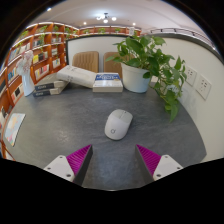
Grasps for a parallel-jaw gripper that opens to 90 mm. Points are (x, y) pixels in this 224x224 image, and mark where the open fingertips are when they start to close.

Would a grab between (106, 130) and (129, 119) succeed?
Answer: No

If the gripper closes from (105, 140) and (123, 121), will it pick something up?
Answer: No

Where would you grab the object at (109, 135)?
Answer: [[106, 119], [131, 129]]

